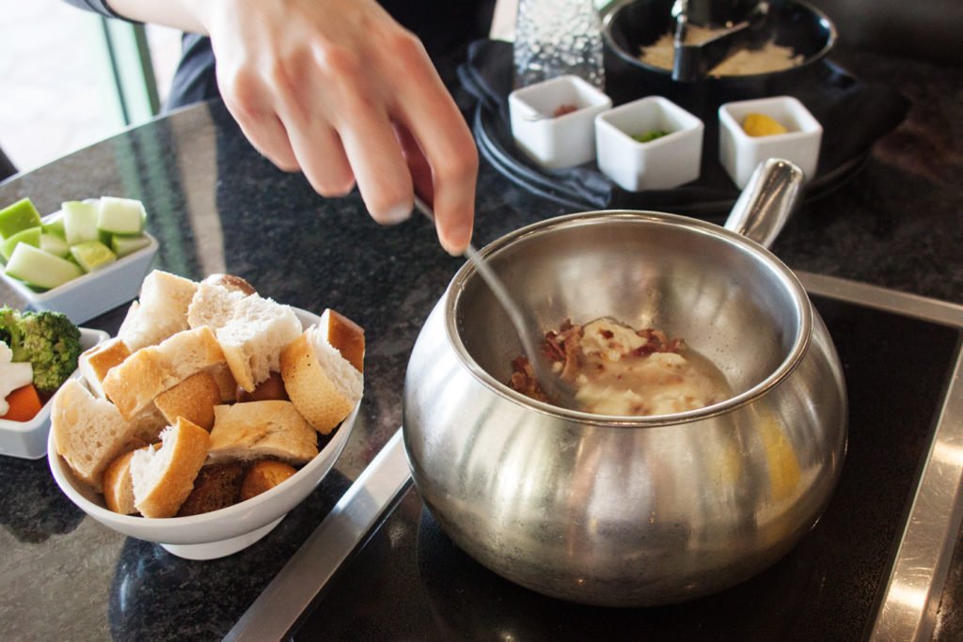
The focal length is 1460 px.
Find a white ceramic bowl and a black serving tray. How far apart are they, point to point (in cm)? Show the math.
White ceramic bowl: at (221, 521), depth ≈ 67.4 cm
Black serving tray: at (714, 187), depth ≈ 98.6 cm
Offset across the image ≈ 33.1 cm
Depth offset = 98.6 - 67.4 = 31.2 cm
Distance = √(offset across the image² + depth offset²) = √(33.1² + 31.2²) = 45.5 cm
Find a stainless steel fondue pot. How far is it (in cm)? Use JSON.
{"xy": [631, 465], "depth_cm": 59.7}
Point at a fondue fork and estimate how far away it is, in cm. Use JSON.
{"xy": [520, 325], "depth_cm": 71.5}
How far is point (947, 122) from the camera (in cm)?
109.1
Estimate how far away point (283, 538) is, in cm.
72.9
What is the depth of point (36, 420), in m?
0.765
